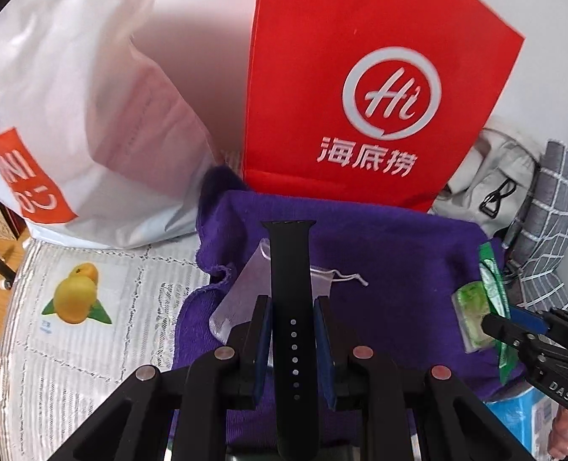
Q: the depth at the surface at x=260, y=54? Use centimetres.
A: 15.3 cm
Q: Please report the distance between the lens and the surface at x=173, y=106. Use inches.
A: 6.6 in
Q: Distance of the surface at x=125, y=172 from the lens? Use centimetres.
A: 14.1 cm
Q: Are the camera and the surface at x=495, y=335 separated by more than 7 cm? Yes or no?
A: yes
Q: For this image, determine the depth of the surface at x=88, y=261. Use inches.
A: 8.2 in
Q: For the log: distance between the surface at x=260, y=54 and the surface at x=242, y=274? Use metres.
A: 0.167 m
